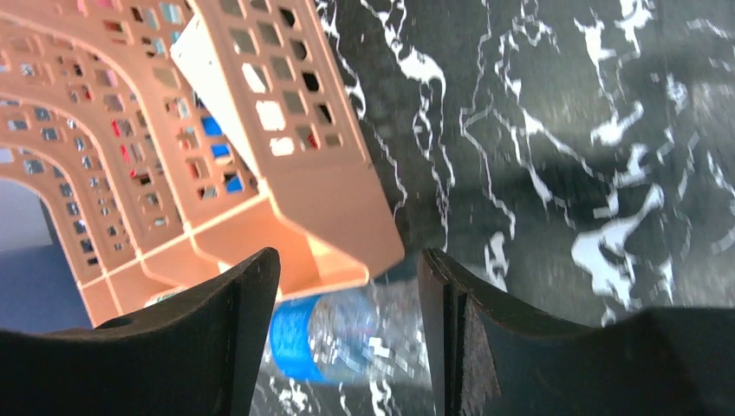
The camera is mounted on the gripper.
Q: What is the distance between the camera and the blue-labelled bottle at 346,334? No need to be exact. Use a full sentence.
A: From the lens, the blue-labelled bottle at 346,334 is about 22 centimeters away.
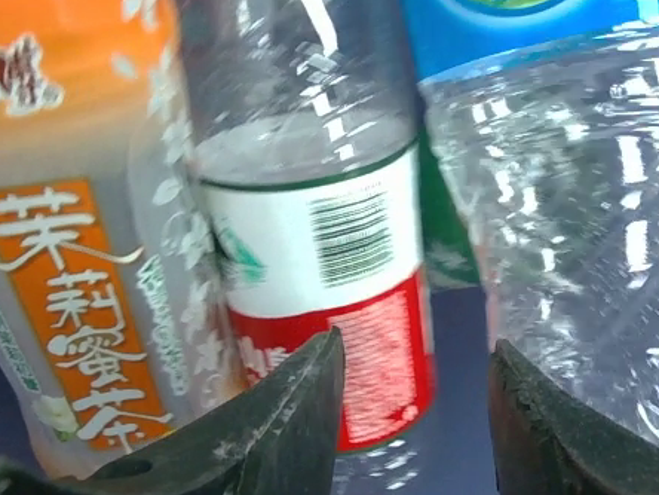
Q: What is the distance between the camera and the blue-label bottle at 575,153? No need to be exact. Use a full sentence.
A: From the lens, the blue-label bottle at 575,153 is about 14 centimeters away.
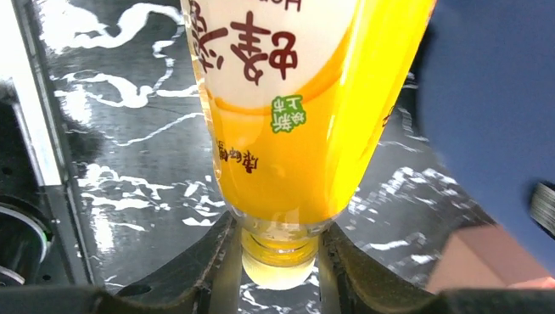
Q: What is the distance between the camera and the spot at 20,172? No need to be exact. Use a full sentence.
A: From the lens, the spot at 20,172 is about 25 centimeters away.
